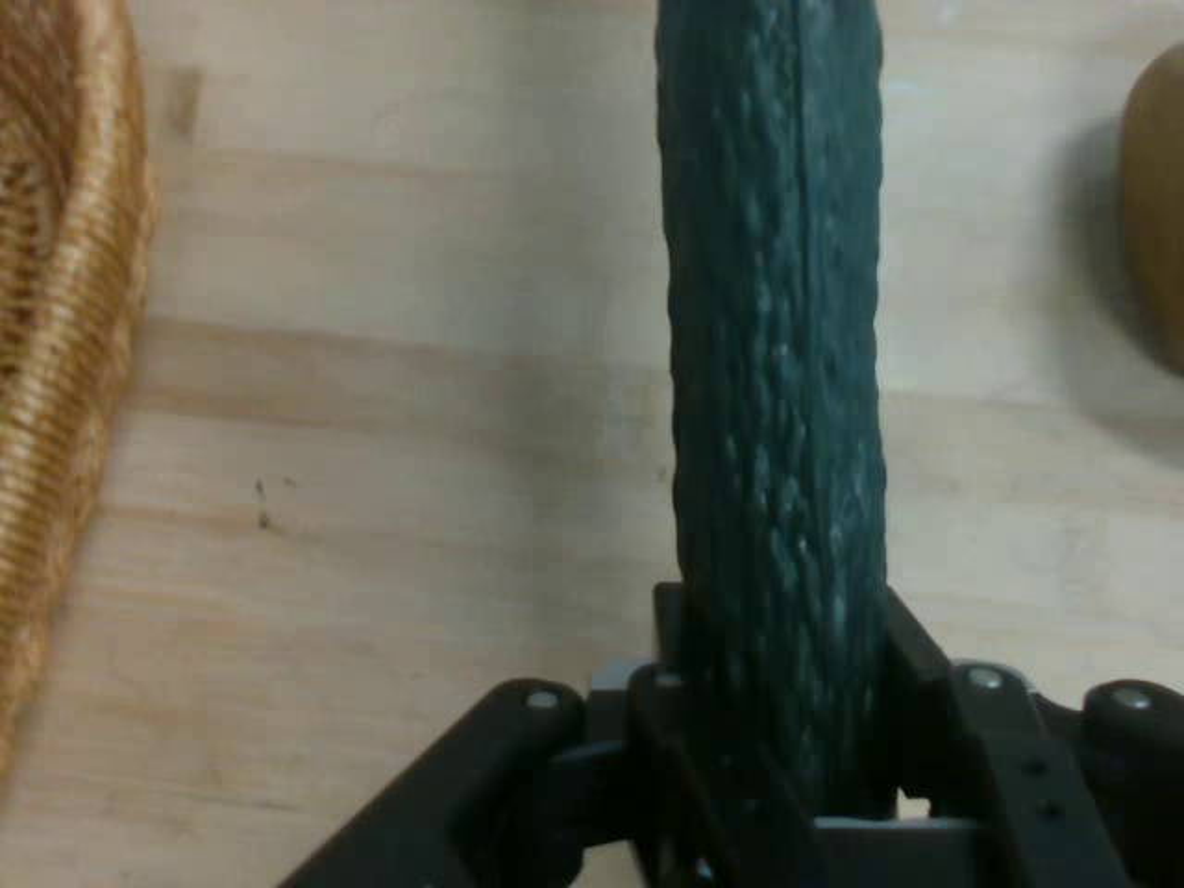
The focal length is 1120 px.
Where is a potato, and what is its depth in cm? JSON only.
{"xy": [1157, 204], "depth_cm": 24.0}
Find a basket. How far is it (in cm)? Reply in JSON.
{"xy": [58, 350], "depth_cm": 20.9}
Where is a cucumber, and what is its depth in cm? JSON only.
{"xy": [774, 407], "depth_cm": 14.2}
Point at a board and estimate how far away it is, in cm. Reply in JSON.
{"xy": [409, 481], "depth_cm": 25.9}
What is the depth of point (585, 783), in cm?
13.1
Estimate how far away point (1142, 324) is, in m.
0.262
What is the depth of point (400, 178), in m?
0.276
